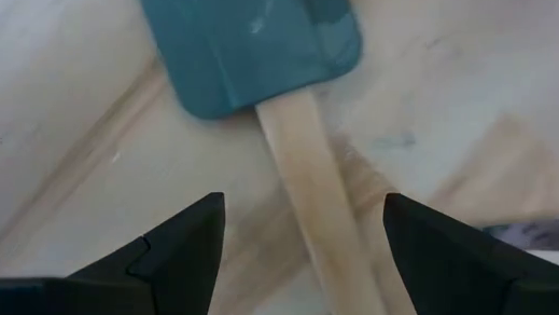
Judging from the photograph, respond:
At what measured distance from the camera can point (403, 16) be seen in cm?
12.3

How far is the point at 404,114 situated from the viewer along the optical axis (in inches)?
4.93

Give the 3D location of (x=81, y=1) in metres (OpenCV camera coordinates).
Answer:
(-0.063, -0.049, 0.107)

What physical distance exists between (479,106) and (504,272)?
0.09m

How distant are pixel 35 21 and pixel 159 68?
0.04 m

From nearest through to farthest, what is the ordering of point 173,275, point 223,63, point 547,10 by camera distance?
point 173,275 → point 223,63 → point 547,10

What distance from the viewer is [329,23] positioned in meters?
0.11

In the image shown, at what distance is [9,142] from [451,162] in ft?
0.49

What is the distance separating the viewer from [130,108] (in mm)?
111

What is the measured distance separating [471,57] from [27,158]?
156 mm

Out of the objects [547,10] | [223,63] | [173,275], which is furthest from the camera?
[547,10]

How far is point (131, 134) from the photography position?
4.41 inches

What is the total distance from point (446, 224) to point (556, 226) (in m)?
0.09

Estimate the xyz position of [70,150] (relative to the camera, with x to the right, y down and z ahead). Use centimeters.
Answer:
(-6.7, -0.2, 10.9)

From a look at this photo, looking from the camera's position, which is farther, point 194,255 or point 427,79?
point 427,79

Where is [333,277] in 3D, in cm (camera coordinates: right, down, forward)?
(1.9, 4.2, 12.4)

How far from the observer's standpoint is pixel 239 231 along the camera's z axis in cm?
11.9

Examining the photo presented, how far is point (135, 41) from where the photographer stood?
11.0cm

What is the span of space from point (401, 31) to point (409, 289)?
0.09 meters

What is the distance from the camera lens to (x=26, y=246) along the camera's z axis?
0.11 m

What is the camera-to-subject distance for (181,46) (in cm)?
10.8

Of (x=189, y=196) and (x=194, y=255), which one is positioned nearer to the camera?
(x=194, y=255)
